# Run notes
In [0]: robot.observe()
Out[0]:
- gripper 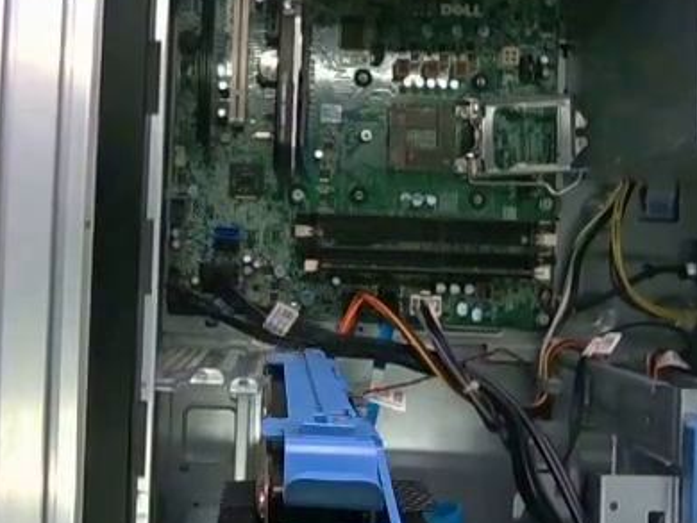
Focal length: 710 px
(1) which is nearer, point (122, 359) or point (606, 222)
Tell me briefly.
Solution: Point (122, 359) is closest.
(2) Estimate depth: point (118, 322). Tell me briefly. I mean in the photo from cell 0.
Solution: 28.4 centimetres, roughly.
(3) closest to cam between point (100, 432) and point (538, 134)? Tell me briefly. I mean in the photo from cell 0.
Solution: Pretty sure it's point (100, 432).
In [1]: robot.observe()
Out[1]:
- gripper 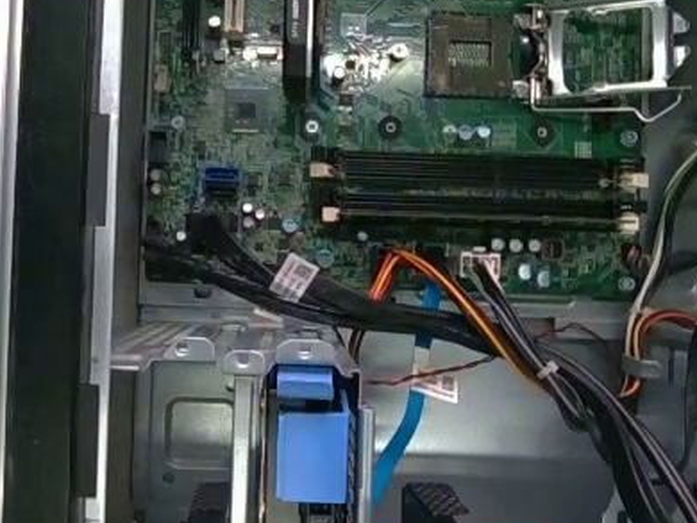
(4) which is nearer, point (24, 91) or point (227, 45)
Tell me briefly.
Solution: Point (24, 91), it seems.
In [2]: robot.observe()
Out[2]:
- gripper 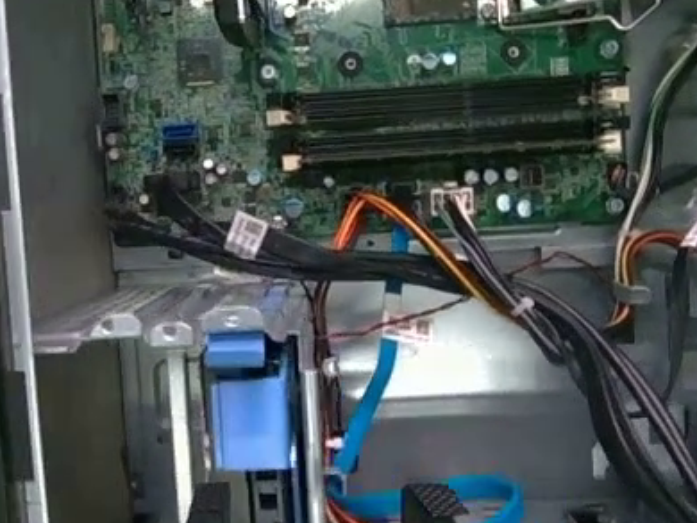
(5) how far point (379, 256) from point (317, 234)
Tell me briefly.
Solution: 5.7 centimetres
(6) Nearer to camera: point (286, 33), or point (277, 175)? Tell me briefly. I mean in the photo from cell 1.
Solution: point (286, 33)
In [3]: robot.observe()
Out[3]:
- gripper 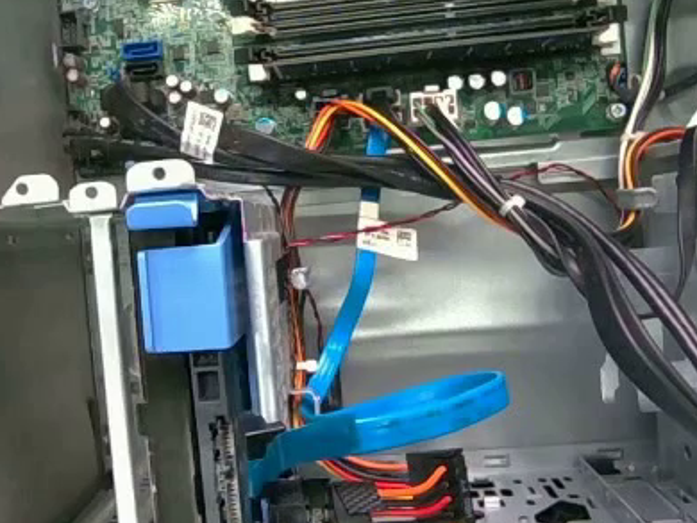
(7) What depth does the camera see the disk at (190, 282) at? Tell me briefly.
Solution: Approximately 17.4 centimetres.
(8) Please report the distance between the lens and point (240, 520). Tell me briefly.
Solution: That's 18.5 centimetres.
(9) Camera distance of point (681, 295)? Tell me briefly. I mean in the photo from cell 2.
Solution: 28.0 centimetres or so.
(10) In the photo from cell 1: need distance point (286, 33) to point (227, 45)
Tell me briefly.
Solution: 7.4 centimetres
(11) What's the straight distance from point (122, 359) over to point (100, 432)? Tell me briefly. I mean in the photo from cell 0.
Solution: I'd say 3.1 centimetres.
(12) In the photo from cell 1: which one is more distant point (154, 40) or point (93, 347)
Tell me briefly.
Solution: Point (154, 40) is further.
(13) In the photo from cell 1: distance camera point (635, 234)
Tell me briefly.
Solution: 36.5 centimetres from the camera.
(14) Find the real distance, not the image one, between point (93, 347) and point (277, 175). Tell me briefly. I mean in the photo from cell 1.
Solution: approx 17.1 centimetres
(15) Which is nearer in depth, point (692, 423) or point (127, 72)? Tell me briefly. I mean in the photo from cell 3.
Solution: The closer one is point (692, 423).
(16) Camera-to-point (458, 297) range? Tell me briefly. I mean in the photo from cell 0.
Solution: Depth: 45.4 centimetres.
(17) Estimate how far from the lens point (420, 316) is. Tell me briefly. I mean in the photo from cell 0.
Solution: I'd estimate 42.3 centimetres.
